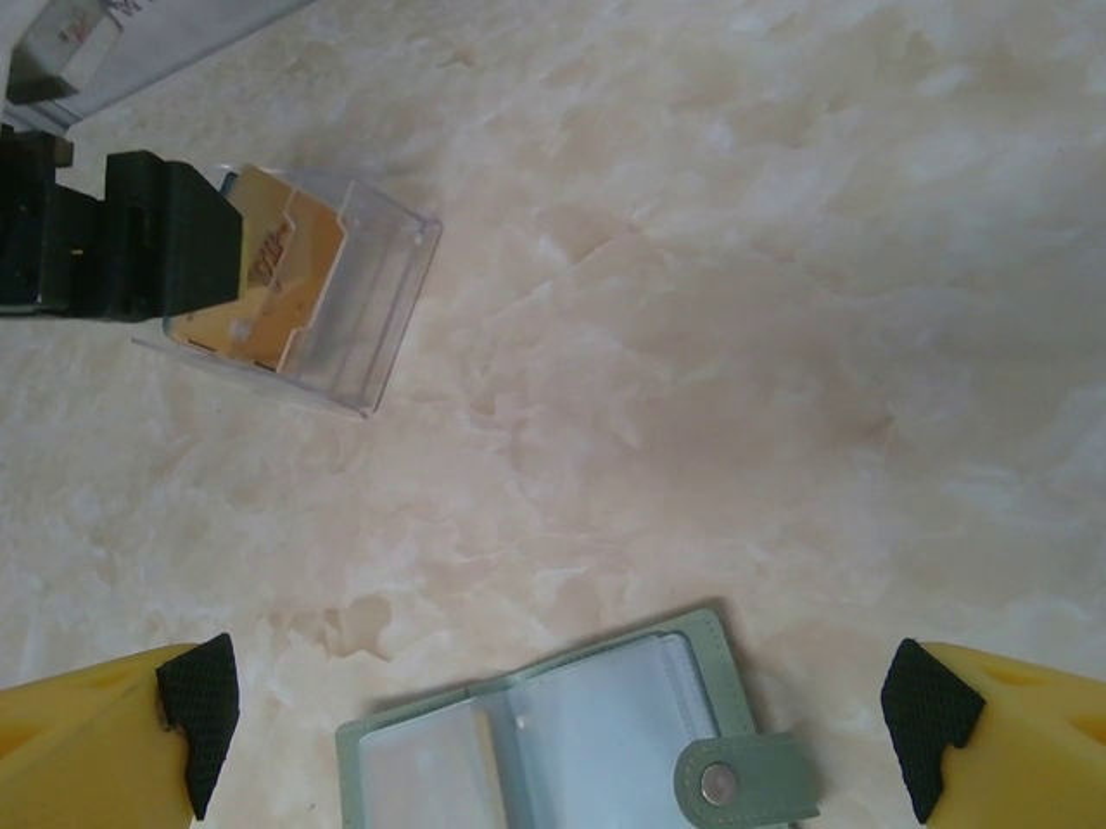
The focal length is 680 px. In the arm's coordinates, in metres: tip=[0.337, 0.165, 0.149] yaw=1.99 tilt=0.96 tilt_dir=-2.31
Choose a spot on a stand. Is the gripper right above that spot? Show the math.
Stand: at (372, 320)
Going straight down, the gripper lands at: (784, 691)
Error right in the picture ≈ -0.181 m
Error up in the picture ≈ 0.181 m
Picture right, in the arm's axes = (cos(yaw), sin(yaw)) = (cos(1.99), sin(1.99)) = (-0.407, 0.913)
Picture up, in the arm's axes = (-sin(yaw), cos(yaw)) = (-0.913, -0.407)
Move = error right × picture right + error up × picture up = -0.181 × (-0.407, 0.913) + 0.181 × (-0.913, -0.407) = (-0.092, -0.239) m
Target = tip + move = (0.337, 0.165) + (-0.092, -0.239) = (0.245, -0.074) m
Distance to move = √((-0.092)² + (-0.239)²) = 0.256 m
Lined up (within 0.02 m)? 0.256 ≥ 0.02, so no
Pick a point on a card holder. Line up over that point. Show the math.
Card holder: at (569, 734)
Going straight down, the gripper lands at: (784, 691)
Error right in the picture ≈ -0.069 m
Error up in the picture ≈ -0.012 m
Picture right, in the arm's axes = (cos(yaw), sin(yaw)) = (cos(1.99), sin(1.99)) = (-0.407, 0.913)
Picture up, in the arm's axes = (-sin(yaw), cos(yaw)) = (-0.913, -0.407)
Move = error right × picture right + error up × picture up = -0.069 × (-0.407, 0.913) + (-0.012) × (-0.913, -0.407) = (0.039, -0.058) m
Target = tip + move = (0.337, 0.165) + (0.039, -0.058) = (0.376, 0.107) m
Distance to move = √(0.039² + (-0.058)²) = 0.070 m
Lined up before the move (within 0.02 m)? 0.070 ≥ 0.02, so no
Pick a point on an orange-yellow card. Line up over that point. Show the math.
Orange-yellow card: at (277, 270)
Going straight down, the gripper lands at: (784, 691)
Error right in the picture ≈ -0.187 m
Error up in the picture ≈ 0.182 m
Picture right, in the arm's axes = (cos(yaw), sin(yaw)) = (cos(1.99), sin(1.99)) = (-0.407, 0.913)
Picture up, in the arm's axes = (-sin(yaw), cos(yaw)) = (-0.913, -0.407)
Move = error right × picture right + error up × picture up = -0.187 × (-0.407, 0.913) + 0.182 × (-0.913, -0.407) = (-0.090, -0.245) m
Target = tip + move = (0.337, 0.165) + (-0.090, -0.245) = (0.247, -0.080) m
Distance to move = √((-0.090)² + (-0.245)²) = 0.261 m
Lined up before the move (within 0.02 m)? 0.261 ≥ 0.02, so no
